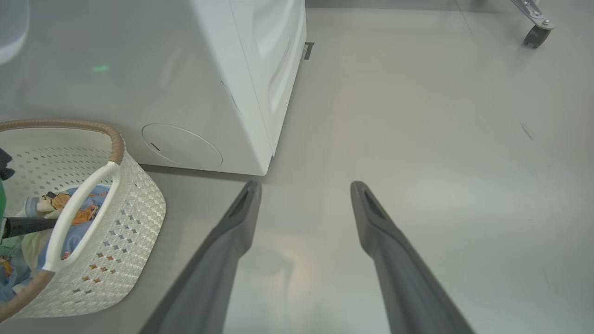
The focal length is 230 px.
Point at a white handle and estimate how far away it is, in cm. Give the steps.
Position in the image: (54, 265)
Edges: (47, 270), (114, 163)
Size in pixels = √((114 − 47)² + (270 − 163)²) = 126 px
Physical size ≈ 10.5 cm
Depth = focal length × physical size ÷ size in pixels = 230 × 10.5 ÷ 126 = 19.2 cm
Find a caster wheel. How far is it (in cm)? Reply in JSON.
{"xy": [535, 38], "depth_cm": 51.9}
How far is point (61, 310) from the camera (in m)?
0.21
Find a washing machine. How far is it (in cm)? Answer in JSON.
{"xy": [172, 68], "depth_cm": 19.9}
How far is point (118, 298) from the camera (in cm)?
27.0
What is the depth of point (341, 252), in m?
0.30
